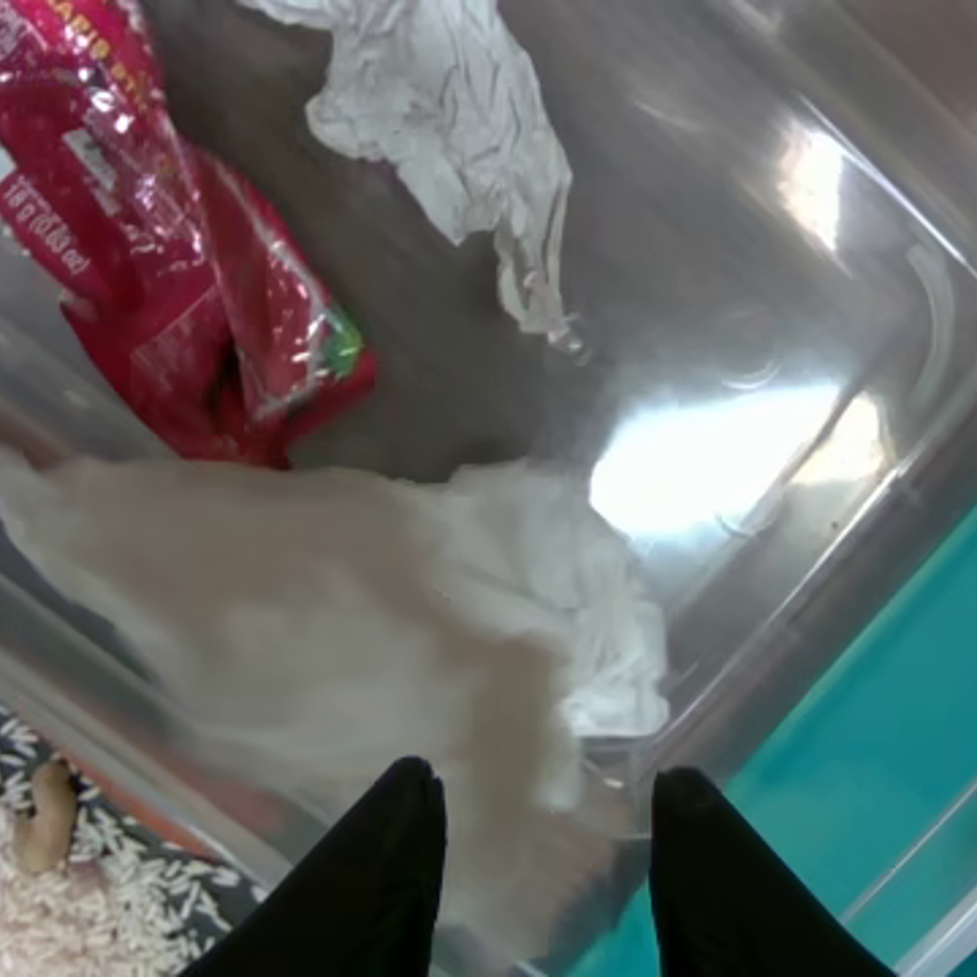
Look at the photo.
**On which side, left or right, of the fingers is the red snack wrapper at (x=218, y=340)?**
left

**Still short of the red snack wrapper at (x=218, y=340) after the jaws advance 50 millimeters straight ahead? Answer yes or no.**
yes

